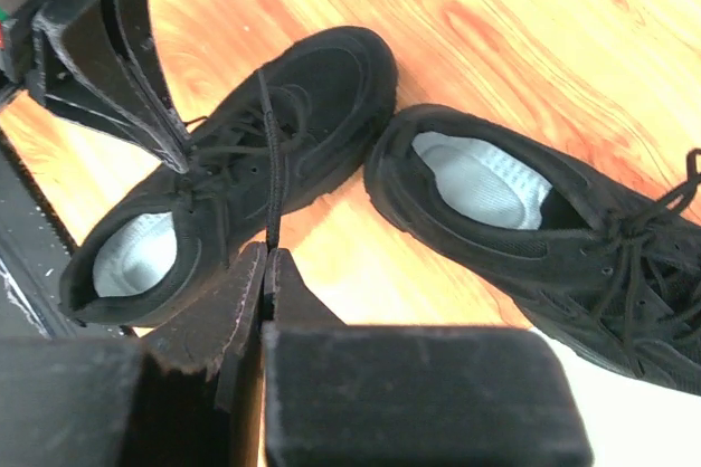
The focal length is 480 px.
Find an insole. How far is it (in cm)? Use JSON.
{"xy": [491, 187], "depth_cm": 27.9}
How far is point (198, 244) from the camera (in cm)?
30.0
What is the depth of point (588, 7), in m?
0.325
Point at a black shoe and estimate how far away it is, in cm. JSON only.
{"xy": [632, 283], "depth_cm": 23.2}
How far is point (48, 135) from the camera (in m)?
0.437
